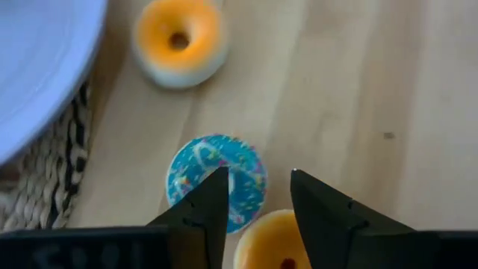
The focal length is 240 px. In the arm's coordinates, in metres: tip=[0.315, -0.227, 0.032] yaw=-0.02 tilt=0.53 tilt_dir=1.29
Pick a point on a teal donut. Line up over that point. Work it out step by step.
Teal donut: at (247, 178)
Where the gripper would land: (261, 179)
Gap right in the image: about -0.007 m
Gap up in the image: about 0.001 m
Image right, in the arm's axes = (cos(yaw), sin(yaw)) = (cos(-0.02), sin(-0.02)) = (1.000, -0.020)
Image up, in the arm's axes = (-sin(yaw), cos(yaw)) = (0.020, 1.000)
Move = gap right * image right + gap up * image up = -0.007 * (1.000, -0.020) + 0.001 * (0.020, 1.000) = (-0.007, 0.001) m
Target = tip + move = (0.315, -0.227) + (-0.007, 0.001) = (0.308, -0.226) m
Length of the move = sqrt((-0.007)^2 + 0.001^2) = 0.007 m
Lined up already (within 0.02 m)? 0.007 < 0.02, so yes
